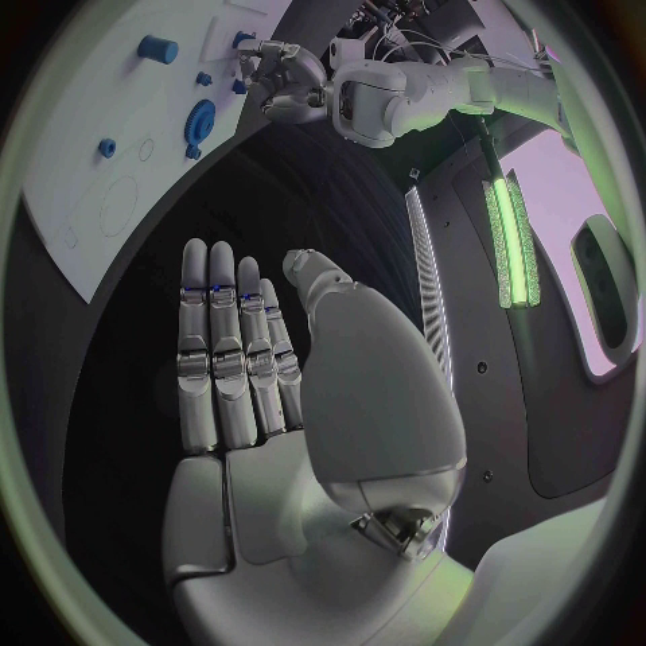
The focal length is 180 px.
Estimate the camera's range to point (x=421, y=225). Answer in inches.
About 81.1 inches.
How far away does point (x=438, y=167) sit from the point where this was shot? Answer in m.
About 2.098 metres.
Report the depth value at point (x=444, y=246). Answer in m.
About 1.651 metres.
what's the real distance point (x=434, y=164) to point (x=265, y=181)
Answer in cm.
About 292.5 centimetres.
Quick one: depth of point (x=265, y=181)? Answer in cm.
About 73.5 centimetres.
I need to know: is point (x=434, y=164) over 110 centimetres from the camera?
Yep.
